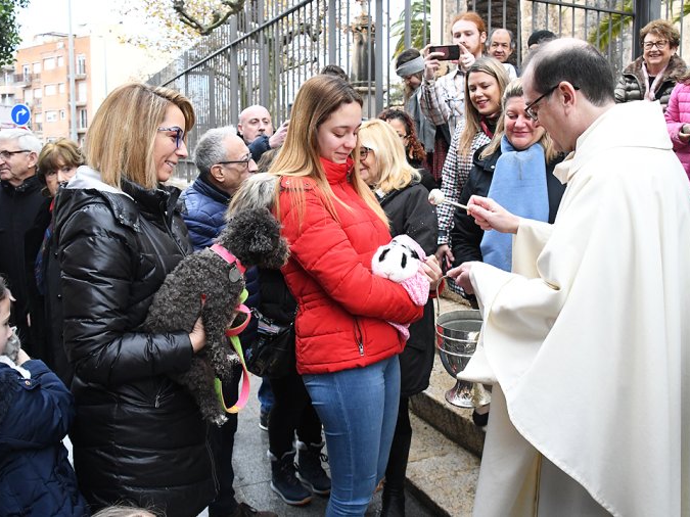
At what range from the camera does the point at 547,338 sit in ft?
6.32

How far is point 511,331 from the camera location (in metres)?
2.09

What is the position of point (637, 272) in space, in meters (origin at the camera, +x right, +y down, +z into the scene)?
(0.86, 0.04, 1.87)

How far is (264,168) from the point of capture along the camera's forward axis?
4002mm

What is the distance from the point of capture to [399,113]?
4559mm

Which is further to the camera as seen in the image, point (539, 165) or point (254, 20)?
point (254, 20)

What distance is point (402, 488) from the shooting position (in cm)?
340

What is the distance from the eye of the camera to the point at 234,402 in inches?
106

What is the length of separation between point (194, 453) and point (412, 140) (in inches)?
117

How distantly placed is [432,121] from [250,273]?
234 centimetres

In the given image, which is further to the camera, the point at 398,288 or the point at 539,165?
the point at 539,165

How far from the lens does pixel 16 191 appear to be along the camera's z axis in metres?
4.74

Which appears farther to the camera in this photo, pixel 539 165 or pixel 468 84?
pixel 468 84

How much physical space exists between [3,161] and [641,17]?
20.1 feet

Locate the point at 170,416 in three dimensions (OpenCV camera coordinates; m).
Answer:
(-0.60, 0.54, 2.23)

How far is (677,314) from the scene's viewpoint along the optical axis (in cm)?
189

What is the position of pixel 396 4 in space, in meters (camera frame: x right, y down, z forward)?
(0.43, -2.16, 5.45)

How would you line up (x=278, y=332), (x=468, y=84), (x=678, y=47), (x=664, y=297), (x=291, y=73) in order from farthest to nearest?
(x=291, y=73), (x=678, y=47), (x=468, y=84), (x=278, y=332), (x=664, y=297)

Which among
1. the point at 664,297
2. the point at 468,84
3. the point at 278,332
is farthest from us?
the point at 468,84

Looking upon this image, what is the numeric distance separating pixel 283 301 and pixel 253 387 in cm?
290

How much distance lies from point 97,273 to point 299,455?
2351 millimetres

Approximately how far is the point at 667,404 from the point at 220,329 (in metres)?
1.43

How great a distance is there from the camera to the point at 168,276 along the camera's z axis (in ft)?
7.18
